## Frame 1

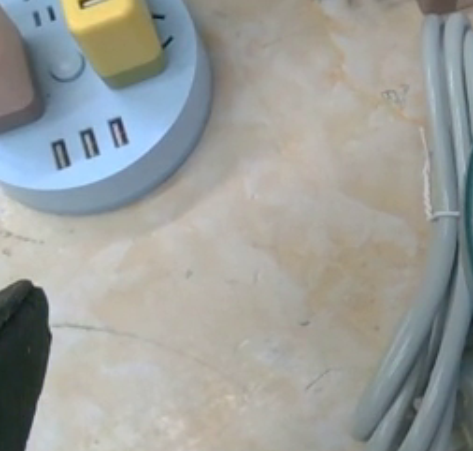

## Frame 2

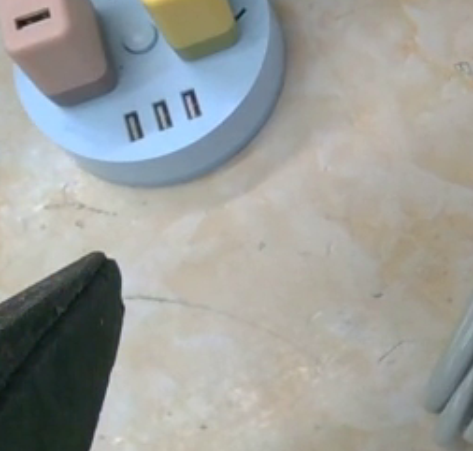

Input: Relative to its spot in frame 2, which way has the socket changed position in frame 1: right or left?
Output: left
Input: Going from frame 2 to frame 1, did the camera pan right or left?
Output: right
